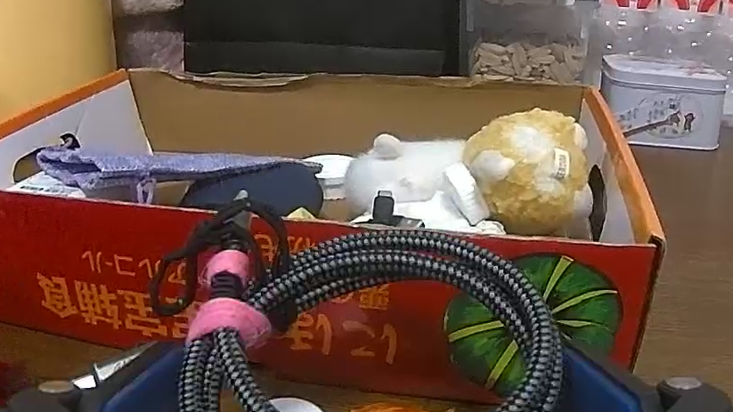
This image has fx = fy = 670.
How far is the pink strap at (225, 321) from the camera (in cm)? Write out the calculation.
True size ≈ 1.7 cm
Edges: (193, 317), (271, 327)
Size in the image = √((271 - 193)² + (327 - 317)²) = 79 px
Distance from the camera = focal length × true size / size in the image = 670 × 1.7 / 79 = 14.4 cm
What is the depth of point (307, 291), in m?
0.150
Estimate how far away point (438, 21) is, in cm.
55.3
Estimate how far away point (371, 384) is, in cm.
23.8
